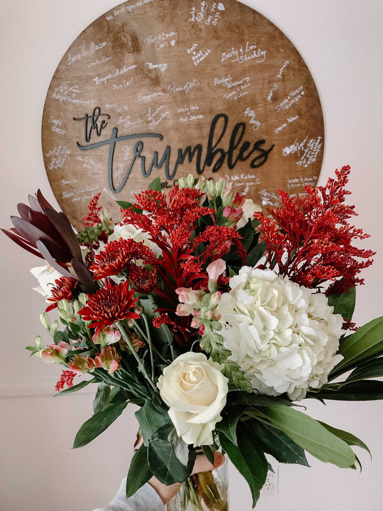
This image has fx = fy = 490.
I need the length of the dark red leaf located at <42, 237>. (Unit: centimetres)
roughly 7.7 centimetres
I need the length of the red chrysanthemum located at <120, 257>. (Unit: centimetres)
roughly 6.4 centimetres
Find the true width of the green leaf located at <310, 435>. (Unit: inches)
roughly 1.1 inches
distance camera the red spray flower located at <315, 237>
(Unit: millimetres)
roughly 546 millimetres
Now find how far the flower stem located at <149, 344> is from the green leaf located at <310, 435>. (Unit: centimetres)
roughly 19.1 centimetres
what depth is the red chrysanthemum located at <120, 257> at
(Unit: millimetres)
roughly 508 millimetres
